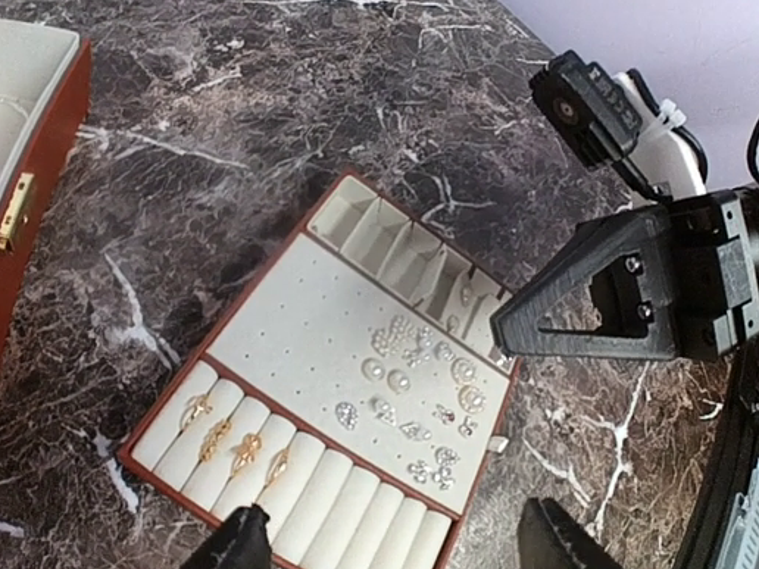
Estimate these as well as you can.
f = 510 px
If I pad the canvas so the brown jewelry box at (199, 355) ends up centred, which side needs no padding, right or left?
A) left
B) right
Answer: B
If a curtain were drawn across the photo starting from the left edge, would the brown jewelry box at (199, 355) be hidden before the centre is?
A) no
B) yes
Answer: B
